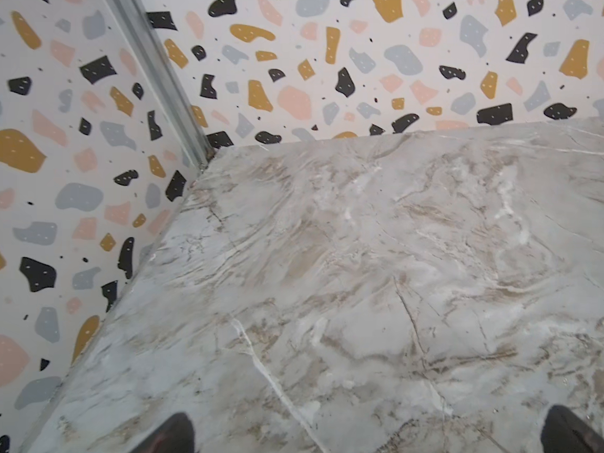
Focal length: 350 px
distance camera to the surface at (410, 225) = 42.3cm.
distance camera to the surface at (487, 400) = 26.4cm.
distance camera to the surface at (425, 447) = 25.8cm.
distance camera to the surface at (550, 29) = 44.6cm.
